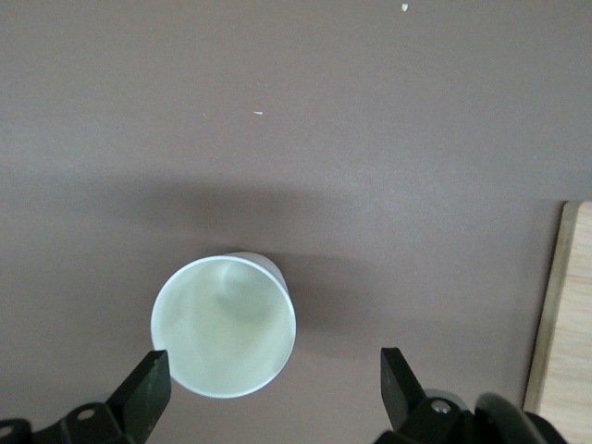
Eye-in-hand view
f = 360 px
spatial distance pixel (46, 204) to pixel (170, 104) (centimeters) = 11.9
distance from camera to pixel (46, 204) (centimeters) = 26.4
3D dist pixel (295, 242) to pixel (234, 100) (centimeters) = 11.1
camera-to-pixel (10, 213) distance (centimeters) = 26.5
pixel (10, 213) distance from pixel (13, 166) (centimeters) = 3.5
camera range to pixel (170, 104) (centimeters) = 25.6
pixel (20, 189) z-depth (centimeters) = 26.3
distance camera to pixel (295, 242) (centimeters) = 26.0
